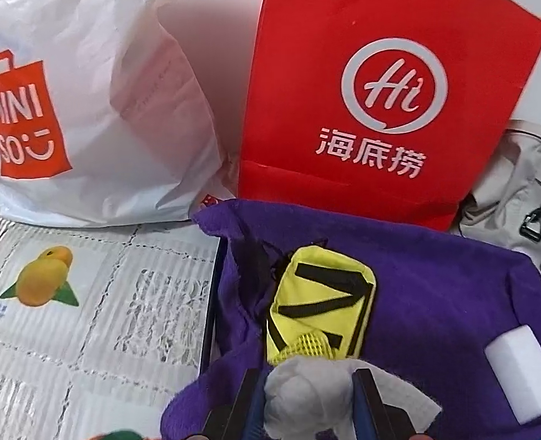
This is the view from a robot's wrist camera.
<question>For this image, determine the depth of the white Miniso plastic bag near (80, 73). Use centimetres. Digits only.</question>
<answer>17.4</answer>
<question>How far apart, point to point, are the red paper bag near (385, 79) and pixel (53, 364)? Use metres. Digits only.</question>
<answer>0.328</answer>
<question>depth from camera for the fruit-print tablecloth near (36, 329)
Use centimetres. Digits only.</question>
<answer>21.3</answer>
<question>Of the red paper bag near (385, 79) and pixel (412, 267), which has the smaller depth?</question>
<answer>red paper bag near (385, 79)</answer>
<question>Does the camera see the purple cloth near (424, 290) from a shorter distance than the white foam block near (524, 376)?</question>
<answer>no</answer>
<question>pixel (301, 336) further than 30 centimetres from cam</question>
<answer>no</answer>
